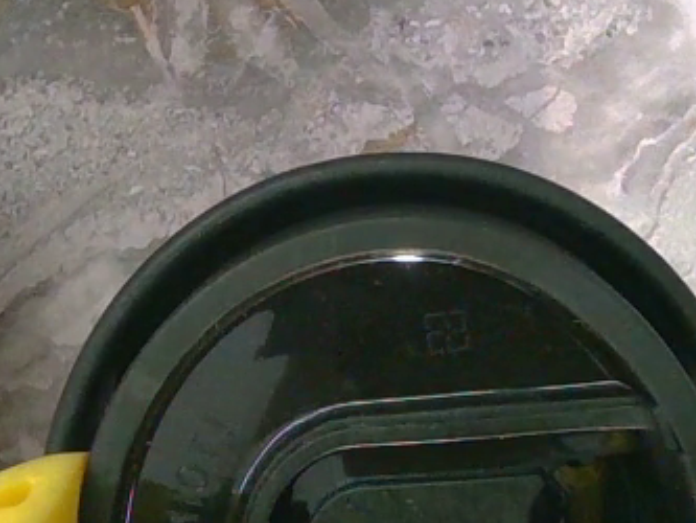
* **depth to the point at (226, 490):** 8.9cm.
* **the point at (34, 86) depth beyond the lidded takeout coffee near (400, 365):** 12.4cm.
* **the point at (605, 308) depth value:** 8.6cm.
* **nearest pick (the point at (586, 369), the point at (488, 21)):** The point at (586, 369).
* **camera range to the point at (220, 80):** 20.9cm.
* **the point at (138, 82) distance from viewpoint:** 21.1cm.
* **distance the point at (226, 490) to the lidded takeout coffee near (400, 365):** 2.2cm.
